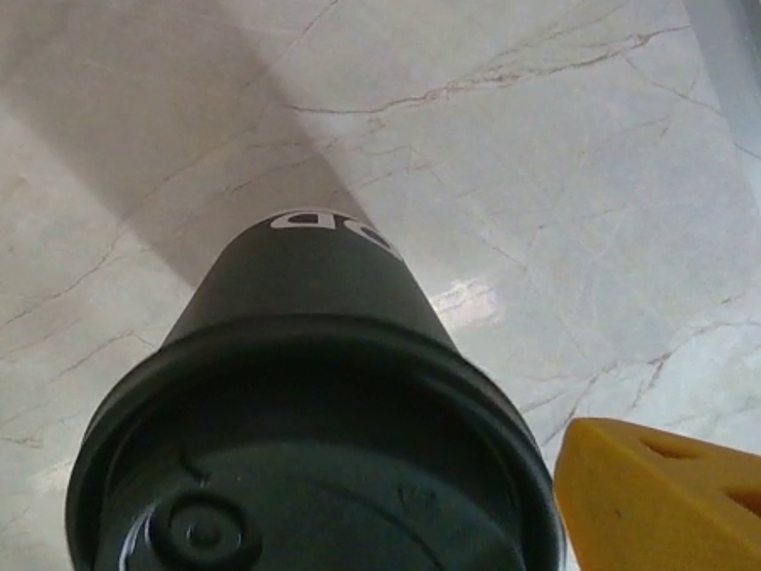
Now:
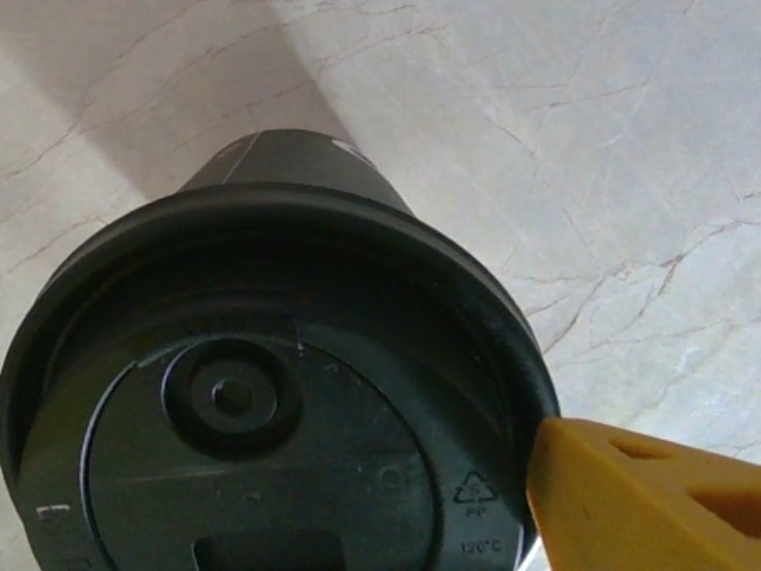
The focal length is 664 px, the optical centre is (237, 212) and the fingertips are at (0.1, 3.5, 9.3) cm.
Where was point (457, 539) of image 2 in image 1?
out of view
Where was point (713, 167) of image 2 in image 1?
[691, 276]
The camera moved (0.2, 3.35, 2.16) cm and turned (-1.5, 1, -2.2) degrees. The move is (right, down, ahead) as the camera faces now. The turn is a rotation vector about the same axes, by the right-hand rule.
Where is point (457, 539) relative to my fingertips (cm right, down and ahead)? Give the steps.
In image 1: out of view, so can't triangulate
Depth ≈ 8.8 cm
Right of the camera = (x − centre x) × depth ÷ focal length = (457 − 237) × 8.8 ÷ 664 = 2.9 cm
Down from the camera = (y − centre y) × depth ÷ focal length = (539 − 212) × 8.8 ÷ 664 = 4.3 cm
Offset = (right, down, depth) − fingertips = (2.9, 4.3, 8.8) − (0.1, 3.5, 9.3) = (2.8, 0.8, -0.5) cm
Would the fingertips close on that exact spot? maybe
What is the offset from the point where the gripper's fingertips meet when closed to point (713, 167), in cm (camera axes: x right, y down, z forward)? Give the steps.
In image 1: (691, 276)
Lens distortion: small
With the camera's turn undone = (691, 276) rotated by (1.5, -1, 2.2) degrees = (671, 275)
Disparity in y = 275 − 167 = 108 px
Pixels from centre = 275 − 212 = 63 px
Depth = (focal length × move down − pixels from centre × move ahead) ÷ disparity = (664 × 3.35 − 63 × 2.16) ÷ 108 = (2224.4 − 136.08) ÷ 108 = 2088.32 ÷ 108 = 19.3 cm
Right of the camera ≈ 14.0 cm
Down from the camera ≈ -1.3 cm
Offset = (right, down, depth) − fingertips = (14.0, -1.3, 19.3) − (0.1, 3.5, 9.3) = (13.9, -4.8, 10.0) cm
Would the fingertips close on that exact spot? no
